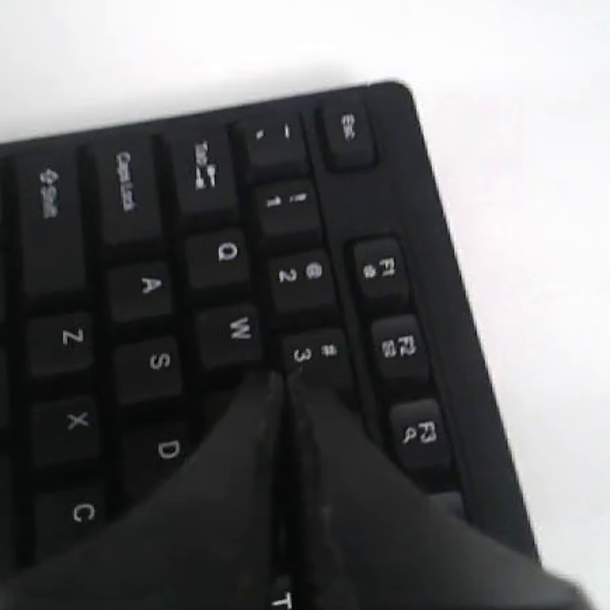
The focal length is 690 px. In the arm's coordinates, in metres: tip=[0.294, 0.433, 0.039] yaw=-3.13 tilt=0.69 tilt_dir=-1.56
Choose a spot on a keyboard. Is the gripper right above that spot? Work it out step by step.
Keyboard: pixel (82, 290)
Where the gripper would land: (276, 472)
Error right in the picture: about -0.047 m
Error up in the picture: about 0.040 m
Picture right, in the arm's axes = (cos(yaw), sin(yaw)) = (cos(-3.13), sin(-3.13)) = (-1.000, -0.012)
Picture up, in the arm's axes = (-sin(yaw), cos(yaw)) = (0.012, -1.000)
Move = error right * picture right + error up * picture up = -0.047 * (-1.000, -0.012) + 0.040 * (0.012, -1.000) = (0.047, -0.039) m
New position = tip + move = (0.294, 0.433) + (0.047, -0.039) = (0.341, 0.394) m
Length of the move = sqrt(0.047^2 + (-0.039)^2) = 0.061 m
Lined up (within 0.02 m)? 0.061 >= 0.02, so no
